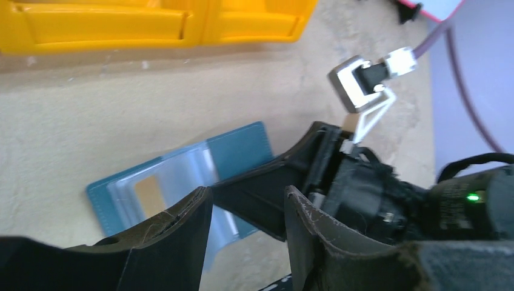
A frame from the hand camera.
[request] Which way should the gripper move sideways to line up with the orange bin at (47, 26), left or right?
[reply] left
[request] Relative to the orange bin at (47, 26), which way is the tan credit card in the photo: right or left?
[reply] right
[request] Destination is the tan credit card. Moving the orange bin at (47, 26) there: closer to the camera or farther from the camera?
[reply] farther
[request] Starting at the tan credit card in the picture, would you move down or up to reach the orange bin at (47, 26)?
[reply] up
